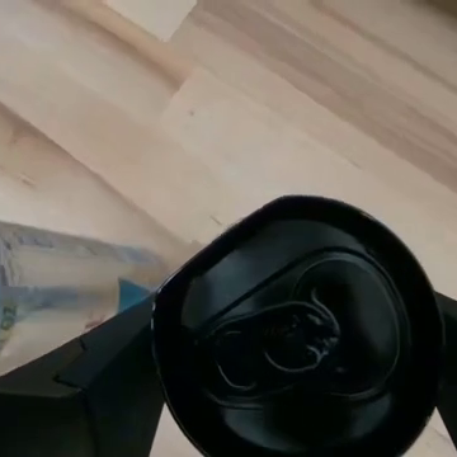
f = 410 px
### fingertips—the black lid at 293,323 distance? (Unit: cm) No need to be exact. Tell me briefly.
Approximately 3 cm.

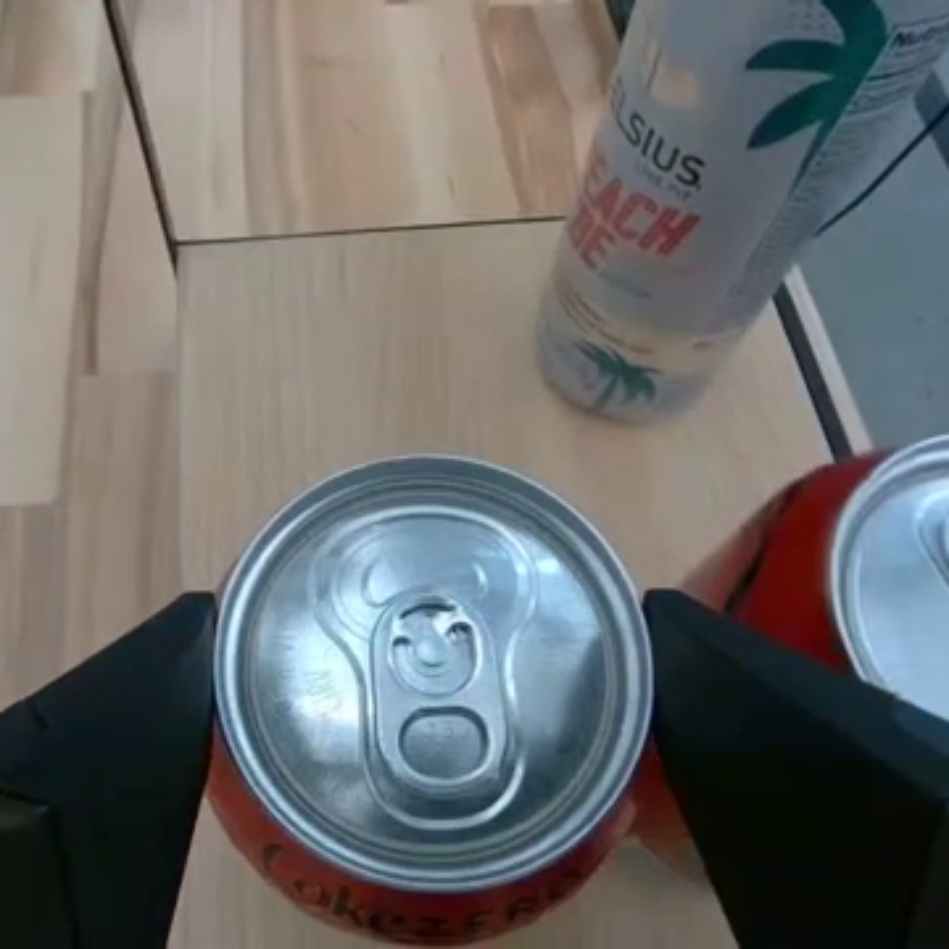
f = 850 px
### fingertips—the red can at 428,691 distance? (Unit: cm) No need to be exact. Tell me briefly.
Approximately 1 cm.

